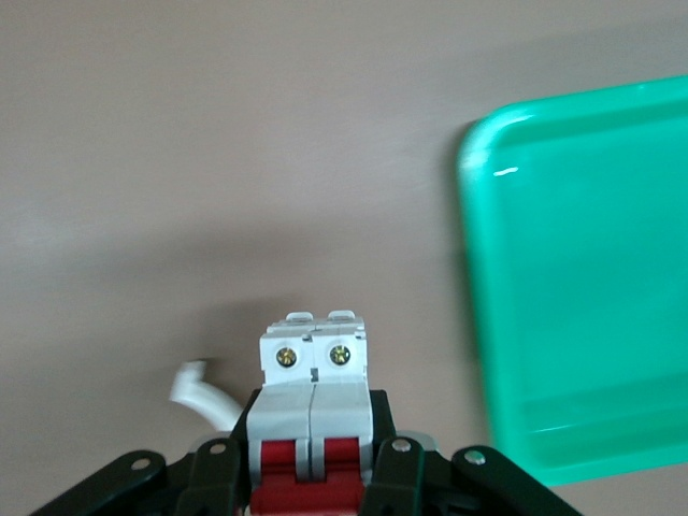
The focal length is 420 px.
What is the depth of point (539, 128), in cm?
26.5
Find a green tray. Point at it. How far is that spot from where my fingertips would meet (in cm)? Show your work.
Where the fingertips would meet: at (319, 411), depth ≈ 16.4 cm
Green tray: at (574, 180), depth ≈ 29.0 cm
Ahead = object depth - fingertip depth = 29.0 - 16.4 = 12.6 cm
Right of the fingertips ≈ 17.1 cm
Down from the fingertips ≈ -11.6 cm
Distance = √(ahead² + right² + down²) = √(12.6² + 17.1² + (-11.6)²) = 24.2 cm
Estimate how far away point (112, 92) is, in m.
0.26
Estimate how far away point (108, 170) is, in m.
0.27
